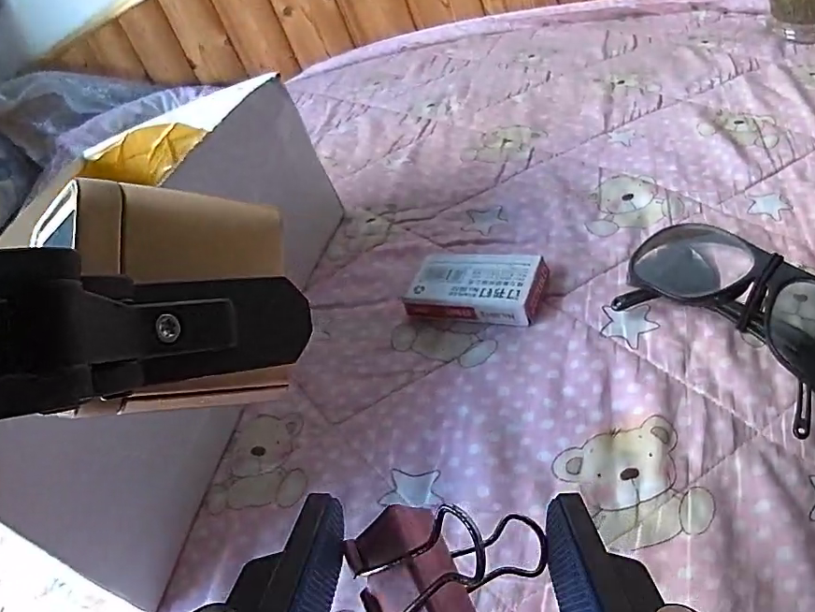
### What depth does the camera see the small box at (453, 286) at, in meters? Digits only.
0.298

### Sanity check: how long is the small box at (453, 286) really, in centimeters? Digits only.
7.2

